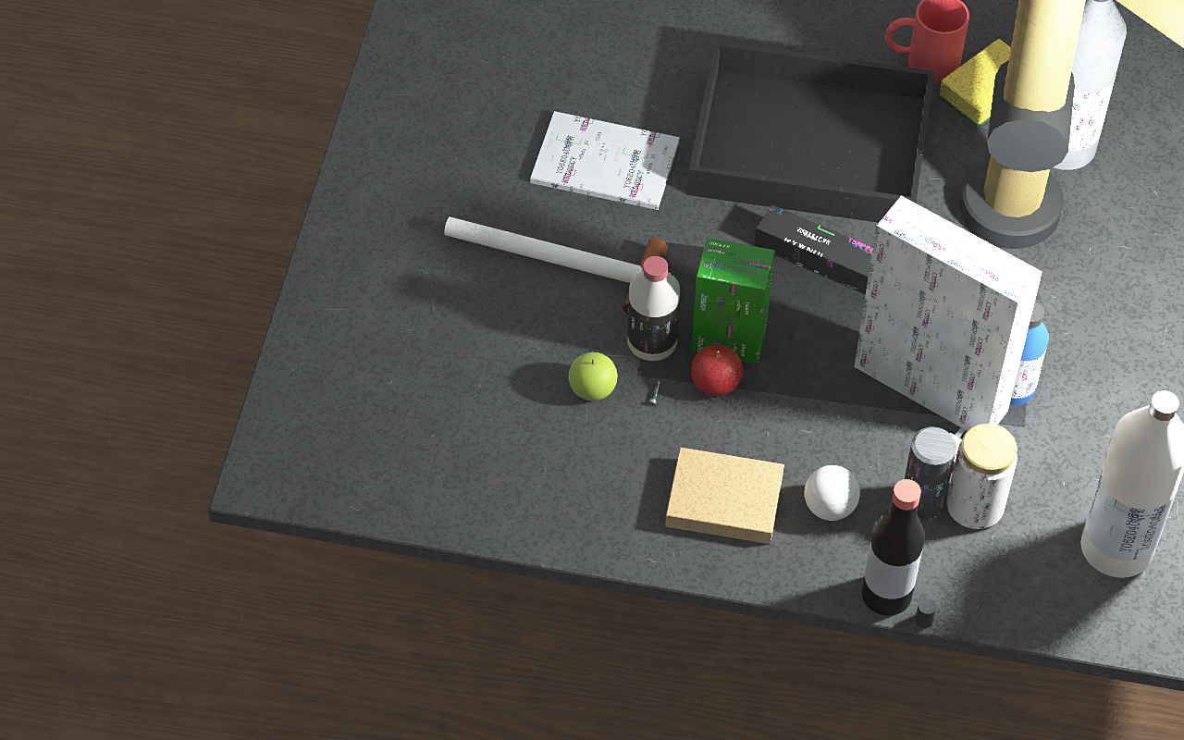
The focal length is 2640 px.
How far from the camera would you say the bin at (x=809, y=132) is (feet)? 11.6 feet
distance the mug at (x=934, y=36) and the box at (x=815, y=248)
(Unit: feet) 1.2 feet
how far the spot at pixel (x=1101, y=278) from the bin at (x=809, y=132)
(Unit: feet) 1.4 feet
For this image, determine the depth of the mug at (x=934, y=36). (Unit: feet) 11.6 feet
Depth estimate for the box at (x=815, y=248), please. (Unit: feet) 11.1 feet
